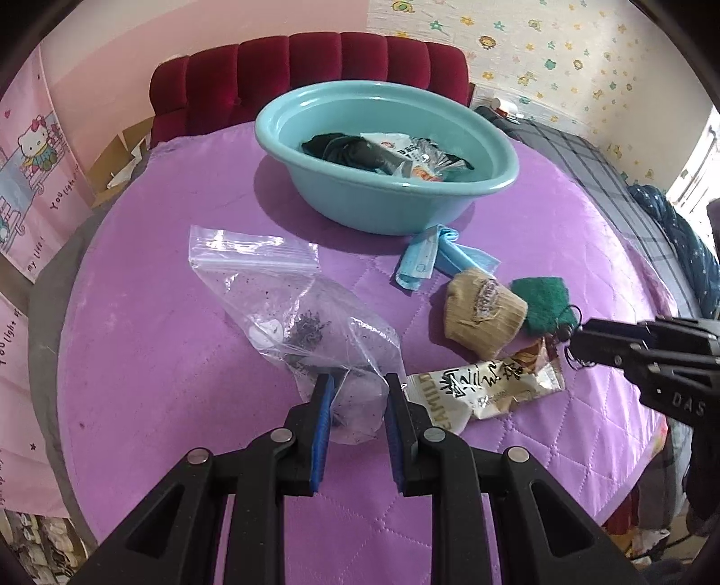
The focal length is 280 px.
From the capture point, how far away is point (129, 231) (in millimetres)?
253

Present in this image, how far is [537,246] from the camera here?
30.0 cm

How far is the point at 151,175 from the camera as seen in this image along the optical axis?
0.302 meters

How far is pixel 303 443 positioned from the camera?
7.6cm

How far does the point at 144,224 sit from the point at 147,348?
0.170m

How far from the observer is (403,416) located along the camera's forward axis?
89 millimetres

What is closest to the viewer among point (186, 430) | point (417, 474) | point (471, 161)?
point (417, 474)

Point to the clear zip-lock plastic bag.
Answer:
(288, 311)

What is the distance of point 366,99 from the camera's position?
0.293 m

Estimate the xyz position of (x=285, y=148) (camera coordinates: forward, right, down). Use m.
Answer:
(0.182, -0.052, -0.125)

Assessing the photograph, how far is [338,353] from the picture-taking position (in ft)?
0.435

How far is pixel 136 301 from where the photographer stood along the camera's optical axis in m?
0.215

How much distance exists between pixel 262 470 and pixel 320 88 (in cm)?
39.0

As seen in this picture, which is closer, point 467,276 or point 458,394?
point 458,394

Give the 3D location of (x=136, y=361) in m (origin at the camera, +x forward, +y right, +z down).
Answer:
(0.190, -0.193, 0.044)

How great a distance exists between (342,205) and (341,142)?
118 mm

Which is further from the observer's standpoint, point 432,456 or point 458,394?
point 458,394

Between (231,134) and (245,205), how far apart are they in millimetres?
202
